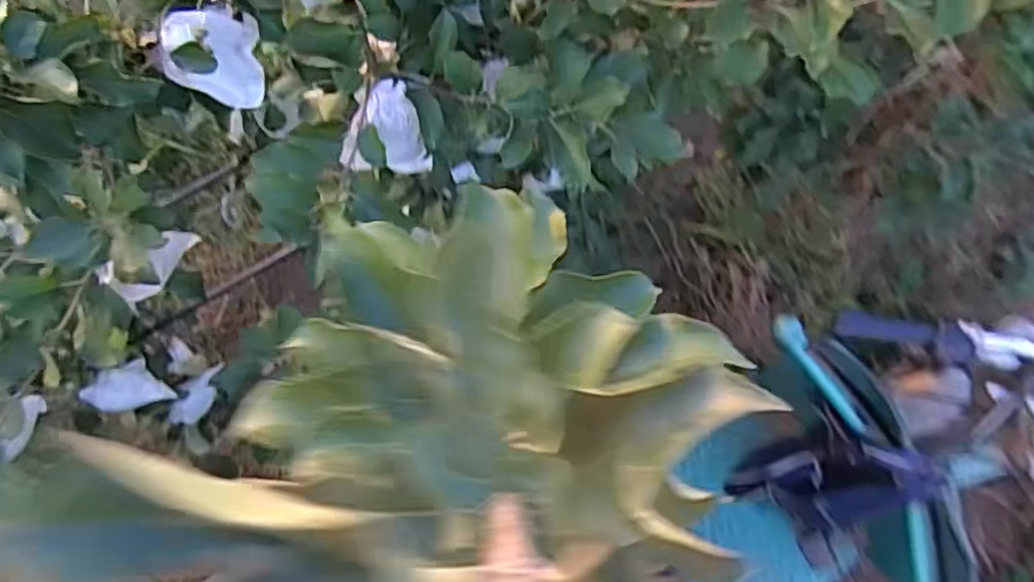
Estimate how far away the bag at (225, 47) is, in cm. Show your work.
Edge pixels: (159, 63), (260, 64)
Physical size ≈ 11.2 cm
Size in pixels = sqrt((260 - 159)^2 + (64 - 63)^2) = 101 px
Focal length ≈ 730 px
Depth = focal length * physical size / size in pixels = 730 * 11.2 / 101 = 81.0 cm
